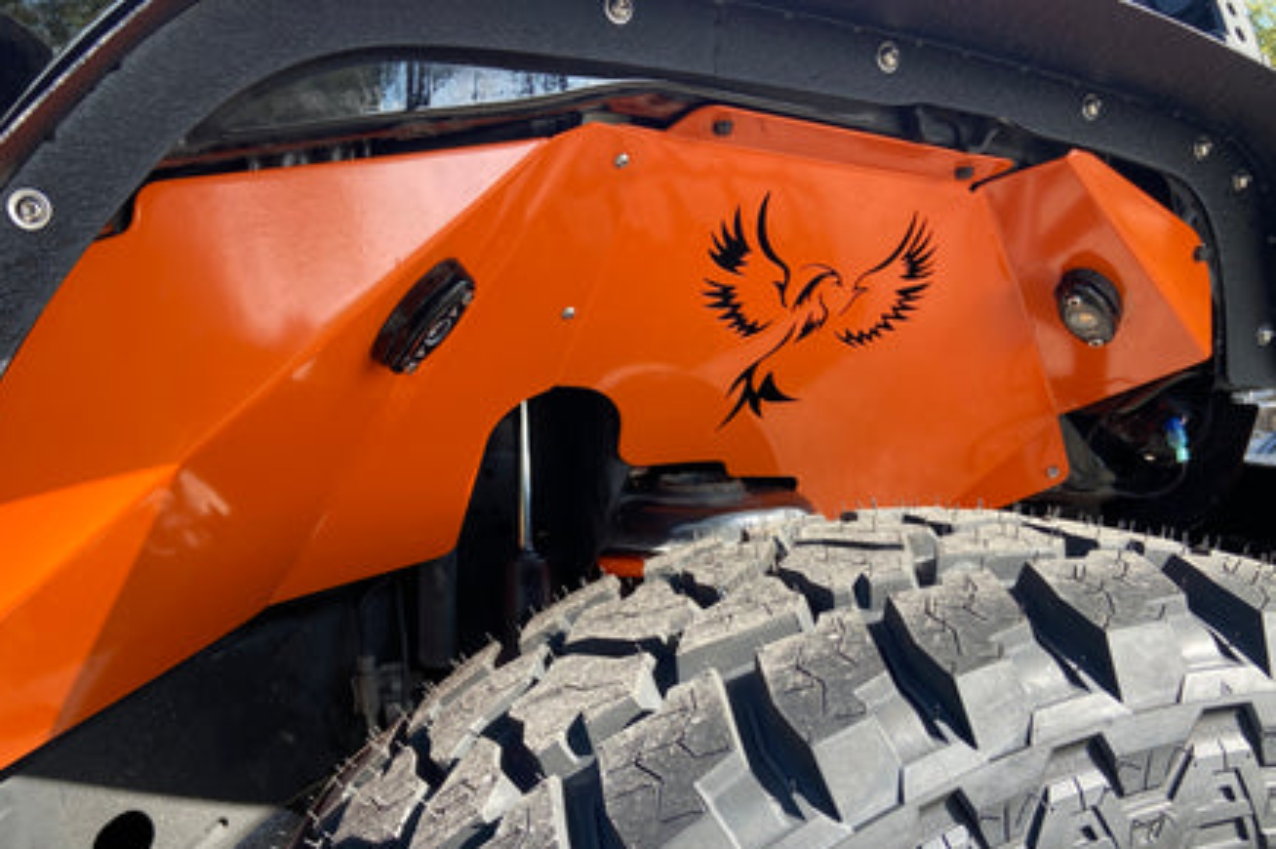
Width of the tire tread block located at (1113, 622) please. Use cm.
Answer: 4.4 centimeters
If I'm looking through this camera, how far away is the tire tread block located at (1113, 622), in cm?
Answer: 62.9 centimeters
